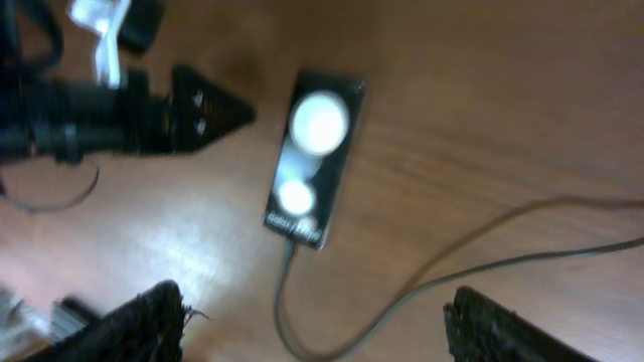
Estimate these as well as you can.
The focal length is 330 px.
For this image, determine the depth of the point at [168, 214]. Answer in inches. 15.9 in
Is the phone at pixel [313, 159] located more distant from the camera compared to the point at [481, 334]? yes
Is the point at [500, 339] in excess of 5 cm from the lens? yes
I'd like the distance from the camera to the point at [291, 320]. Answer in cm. 34.5 cm
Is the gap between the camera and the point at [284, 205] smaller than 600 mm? yes
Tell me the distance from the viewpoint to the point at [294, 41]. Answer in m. 0.325 m
